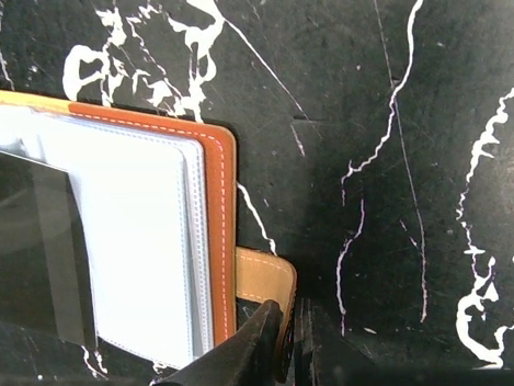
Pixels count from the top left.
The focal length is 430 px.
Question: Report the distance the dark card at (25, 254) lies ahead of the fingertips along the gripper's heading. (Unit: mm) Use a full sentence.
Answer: Projected onto the approach axis, the distance from the fingertips to the dark card at (25, 254) comes to 28 mm.

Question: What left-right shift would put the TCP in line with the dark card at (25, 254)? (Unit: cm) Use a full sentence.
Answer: The off-center distance of the dark card at (25, 254) from the gripper centerline is 10.4 cm left.

